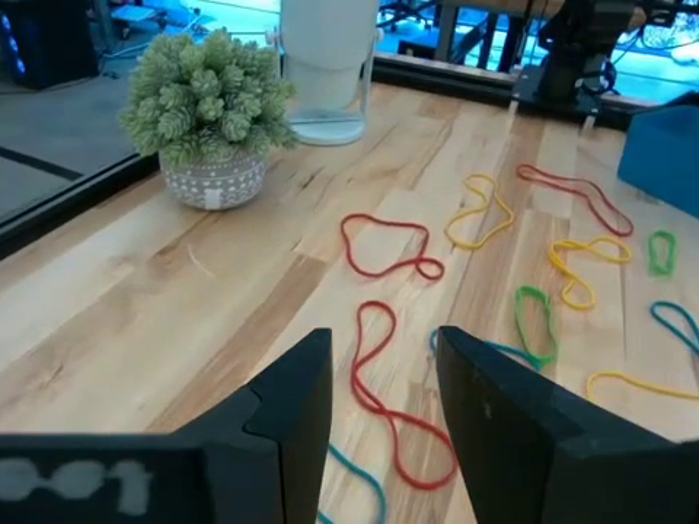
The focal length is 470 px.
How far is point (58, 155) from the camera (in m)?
2.229
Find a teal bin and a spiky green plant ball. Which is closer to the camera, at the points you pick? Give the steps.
Teal bin: pixel (690, 165), depth ~ 47.2 cm
Spiky green plant ball: pixel (203, 114), depth ~ 35.6 cm
Comparison: 35.6 < 47.2
Closer to the camera: spiky green plant ball
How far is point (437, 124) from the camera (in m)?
0.636
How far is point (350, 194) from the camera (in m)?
0.470
